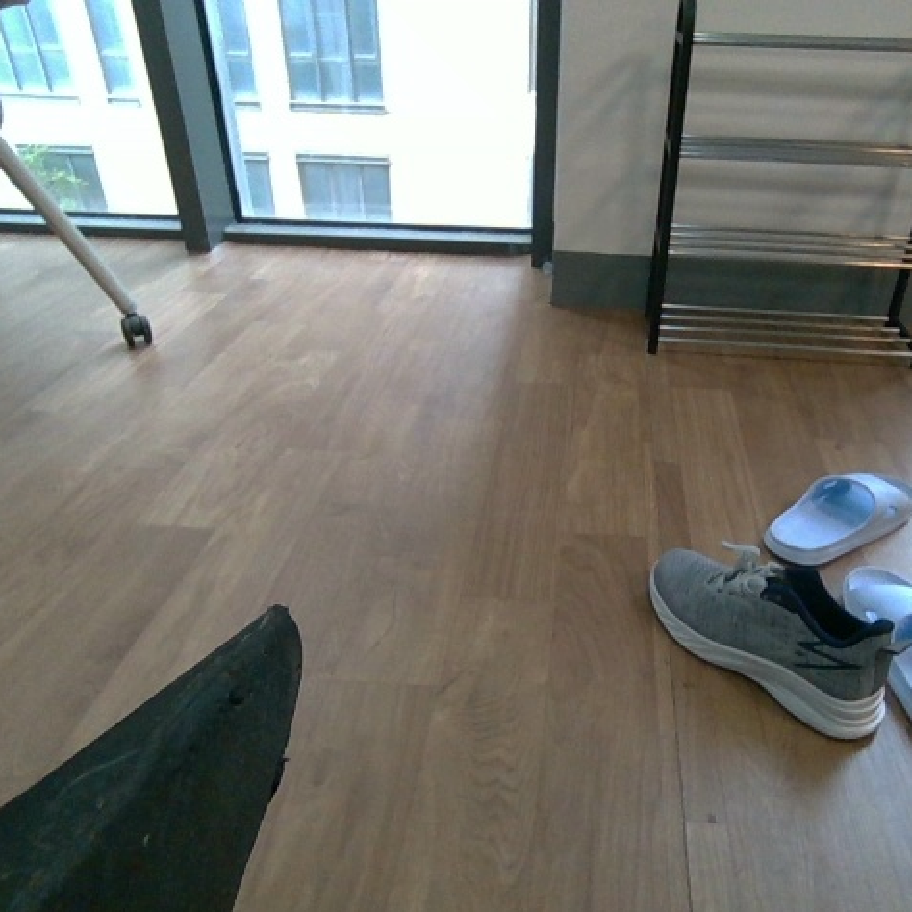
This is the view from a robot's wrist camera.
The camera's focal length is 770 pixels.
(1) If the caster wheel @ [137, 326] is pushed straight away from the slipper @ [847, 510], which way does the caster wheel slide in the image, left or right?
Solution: left
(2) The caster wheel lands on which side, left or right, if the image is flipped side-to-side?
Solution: right
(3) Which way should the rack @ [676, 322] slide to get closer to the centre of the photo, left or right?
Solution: left
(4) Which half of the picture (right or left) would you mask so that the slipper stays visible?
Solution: left
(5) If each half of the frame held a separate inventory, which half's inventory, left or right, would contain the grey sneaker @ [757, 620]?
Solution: right
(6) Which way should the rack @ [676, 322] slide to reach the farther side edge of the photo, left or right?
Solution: left
